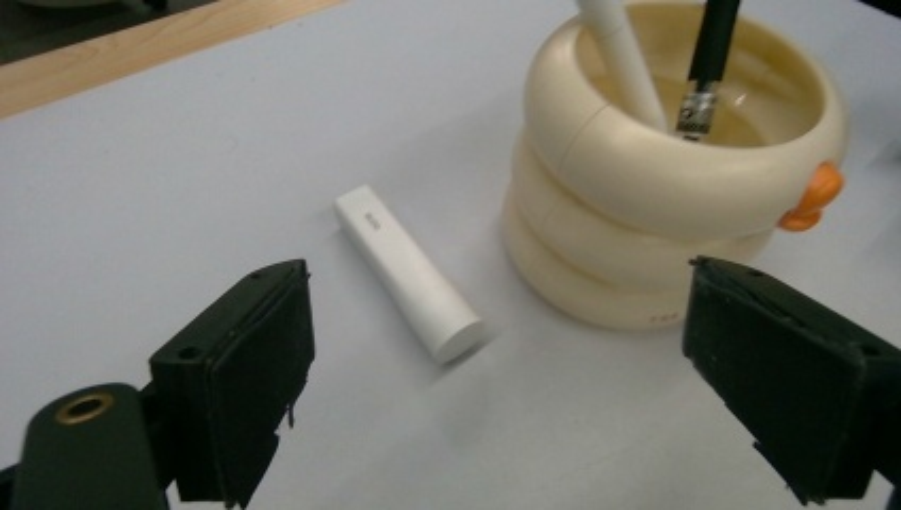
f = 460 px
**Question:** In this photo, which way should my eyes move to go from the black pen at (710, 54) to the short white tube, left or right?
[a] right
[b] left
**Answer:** [b]

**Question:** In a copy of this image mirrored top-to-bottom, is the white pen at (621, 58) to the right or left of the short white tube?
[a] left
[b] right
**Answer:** [b]

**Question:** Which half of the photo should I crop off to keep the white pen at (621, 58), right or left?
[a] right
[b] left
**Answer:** [b]

